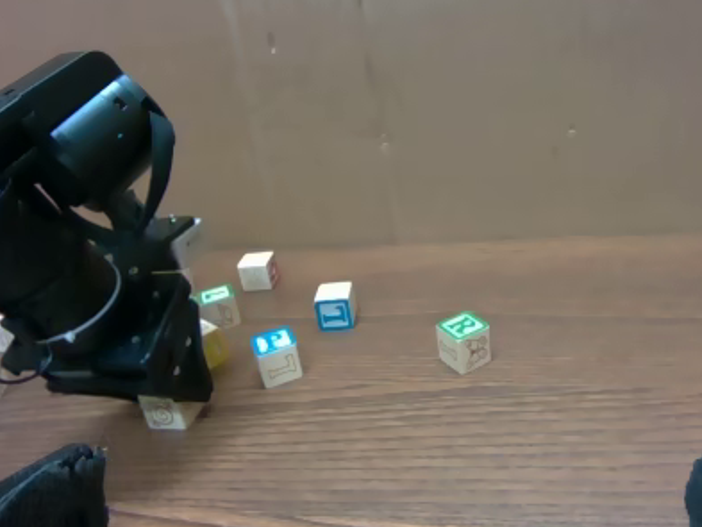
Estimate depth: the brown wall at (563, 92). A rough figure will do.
534 millimeters.
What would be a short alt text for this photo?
Robot gripper near scattered alphabet blocks
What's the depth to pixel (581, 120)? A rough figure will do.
539 millimeters.
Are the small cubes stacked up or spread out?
Spread out
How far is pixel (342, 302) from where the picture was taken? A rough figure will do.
490 millimeters.
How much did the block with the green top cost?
The photo doesn't show what the block cost, so I can't tell.
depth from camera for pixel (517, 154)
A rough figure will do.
572 millimeters.
